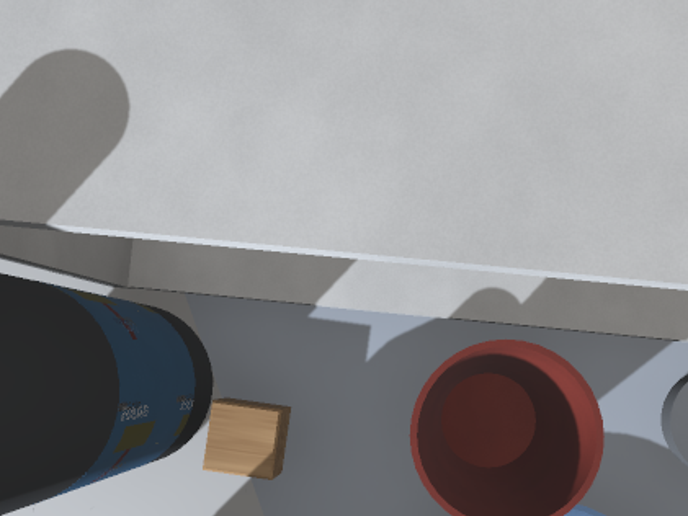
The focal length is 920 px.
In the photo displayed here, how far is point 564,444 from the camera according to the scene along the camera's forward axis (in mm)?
420

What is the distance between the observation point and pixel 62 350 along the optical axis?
1.002 feet

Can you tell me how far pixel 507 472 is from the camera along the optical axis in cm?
46.4

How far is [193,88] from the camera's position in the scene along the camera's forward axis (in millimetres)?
242

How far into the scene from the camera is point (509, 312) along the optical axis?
482 millimetres

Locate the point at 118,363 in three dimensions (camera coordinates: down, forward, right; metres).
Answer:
(0.041, 0.355, -0.086)

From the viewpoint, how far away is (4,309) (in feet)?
0.915

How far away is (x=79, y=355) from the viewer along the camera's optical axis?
31.8 centimetres

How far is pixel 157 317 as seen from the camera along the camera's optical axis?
45.8 cm

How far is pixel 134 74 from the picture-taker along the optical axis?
243mm
